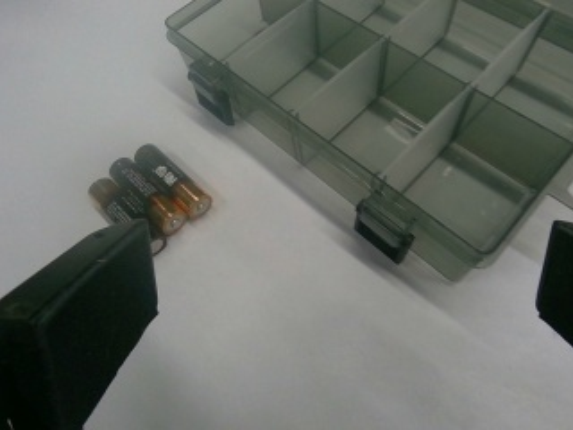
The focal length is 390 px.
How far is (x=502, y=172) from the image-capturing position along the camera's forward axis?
0.186 metres

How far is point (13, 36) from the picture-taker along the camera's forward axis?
0.281 m

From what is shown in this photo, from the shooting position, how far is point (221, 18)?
0.740 feet

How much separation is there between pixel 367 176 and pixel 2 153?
0.217 meters

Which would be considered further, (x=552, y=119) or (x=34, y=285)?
(x=552, y=119)

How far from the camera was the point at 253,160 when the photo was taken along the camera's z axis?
0.213m

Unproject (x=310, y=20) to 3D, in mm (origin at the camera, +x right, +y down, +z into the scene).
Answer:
(13, -106, 210)

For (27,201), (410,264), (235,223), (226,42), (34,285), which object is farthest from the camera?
(226,42)

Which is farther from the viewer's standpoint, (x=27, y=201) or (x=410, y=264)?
(x=27, y=201)

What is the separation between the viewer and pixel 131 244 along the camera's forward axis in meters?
0.082

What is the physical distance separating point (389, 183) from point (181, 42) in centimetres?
13.0

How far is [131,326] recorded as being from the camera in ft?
0.267

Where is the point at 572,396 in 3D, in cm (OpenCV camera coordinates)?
(11.2, 7.1, 14.6)

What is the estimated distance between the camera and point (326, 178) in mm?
189

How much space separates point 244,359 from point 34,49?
0.256 meters

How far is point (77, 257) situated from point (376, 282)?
0.131m

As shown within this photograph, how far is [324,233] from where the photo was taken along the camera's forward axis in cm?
18.9
